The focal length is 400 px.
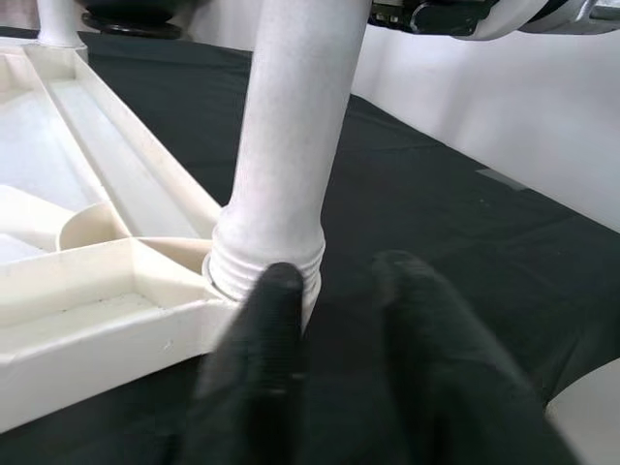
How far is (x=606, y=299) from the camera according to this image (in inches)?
12.35

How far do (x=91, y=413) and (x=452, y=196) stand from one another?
0.393 meters

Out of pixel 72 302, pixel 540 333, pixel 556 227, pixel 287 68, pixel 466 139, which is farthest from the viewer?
pixel 466 139

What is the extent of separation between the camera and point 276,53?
0.128 m

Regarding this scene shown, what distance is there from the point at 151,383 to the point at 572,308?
0.289 metres

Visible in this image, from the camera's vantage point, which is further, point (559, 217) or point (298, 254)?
point (559, 217)

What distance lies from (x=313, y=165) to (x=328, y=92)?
0.025 m

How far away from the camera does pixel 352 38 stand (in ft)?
0.427

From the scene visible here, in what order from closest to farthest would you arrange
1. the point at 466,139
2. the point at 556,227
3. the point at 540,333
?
1. the point at 540,333
2. the point at 556,227
3. the point at 466,139

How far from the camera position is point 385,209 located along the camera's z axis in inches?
14.69

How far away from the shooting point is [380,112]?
2.432 feet

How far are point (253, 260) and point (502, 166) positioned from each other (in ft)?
1.661

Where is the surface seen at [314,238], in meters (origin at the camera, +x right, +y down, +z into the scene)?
(0.001, 0.003, 0.158)

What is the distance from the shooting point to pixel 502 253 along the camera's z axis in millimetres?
343

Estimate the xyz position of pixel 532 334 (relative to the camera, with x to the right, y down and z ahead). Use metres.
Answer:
(0.145, 0.068, 0.255)

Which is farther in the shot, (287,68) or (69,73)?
(69,73)

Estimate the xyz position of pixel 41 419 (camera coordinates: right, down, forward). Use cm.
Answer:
(-10.0, 7.1, 14.7)

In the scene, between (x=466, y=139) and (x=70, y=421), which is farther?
(x=466, y=139)

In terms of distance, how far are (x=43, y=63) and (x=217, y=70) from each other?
1.116ft

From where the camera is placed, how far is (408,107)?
68.0 cm

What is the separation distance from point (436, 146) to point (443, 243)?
324 mm

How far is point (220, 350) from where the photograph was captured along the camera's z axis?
0.066 m

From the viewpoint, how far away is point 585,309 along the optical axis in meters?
0.294
